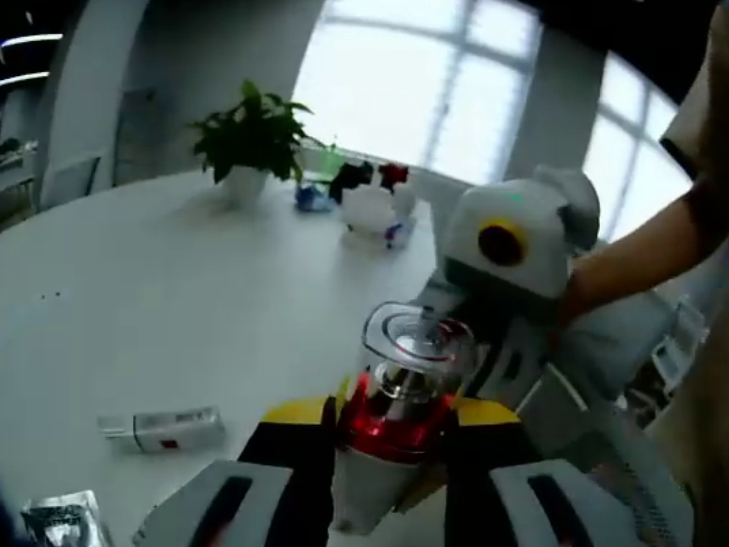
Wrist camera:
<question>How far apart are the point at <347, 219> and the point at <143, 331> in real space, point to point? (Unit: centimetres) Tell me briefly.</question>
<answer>The Euclidean distance from the point at <347, 219> to the point at <143, 331> measures 49.8 centimetres.</answer>
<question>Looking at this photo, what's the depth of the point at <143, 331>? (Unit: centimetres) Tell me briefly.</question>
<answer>In camera coordinates, the point at <143, 331> has a depth of 28.5 centimetres.</answer>
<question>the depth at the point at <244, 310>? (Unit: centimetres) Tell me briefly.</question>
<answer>The distance from the camera to the point at <244, 310> is 38.4 centimetres.</answer>
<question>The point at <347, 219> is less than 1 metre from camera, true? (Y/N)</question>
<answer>Y</answer>
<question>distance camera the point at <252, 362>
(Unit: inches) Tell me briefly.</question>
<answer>Along the camera's viewing axis, the point at <252, 362> is 12.0 inches out.</answer>
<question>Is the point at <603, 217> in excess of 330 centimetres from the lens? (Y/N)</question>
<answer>N</answer>
